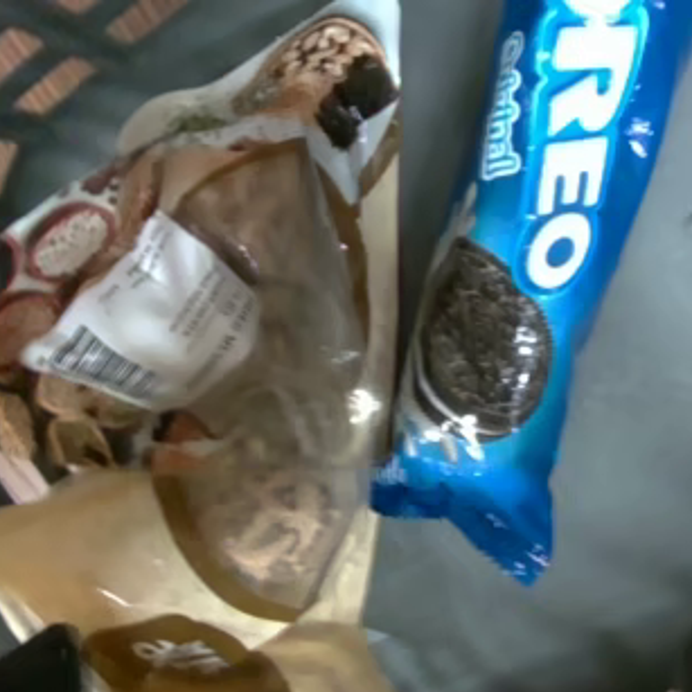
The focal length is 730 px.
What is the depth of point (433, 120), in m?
0.200
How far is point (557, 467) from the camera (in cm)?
22.1
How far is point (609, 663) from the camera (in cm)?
23.3
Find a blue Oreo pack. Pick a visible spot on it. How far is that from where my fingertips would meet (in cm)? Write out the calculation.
Where the fingertips would meet: at (363, 667), depth: about 9.5 cm
Blue Oreo pack: at (589, 55), depth: about 15.4 cm
Ahead = object depth - fingertip depth = 15.4 - 9.5 = 5.9 cm
Right of the fingertips: about 4.7 cm
Down from the fingertips: about -10.9 cm
Distance = sqrt(ahead^2 + right^2 + down^2) = sqrt(5.9^2 + 4.7^2 + (-10.9)^2) = 13.3 cm
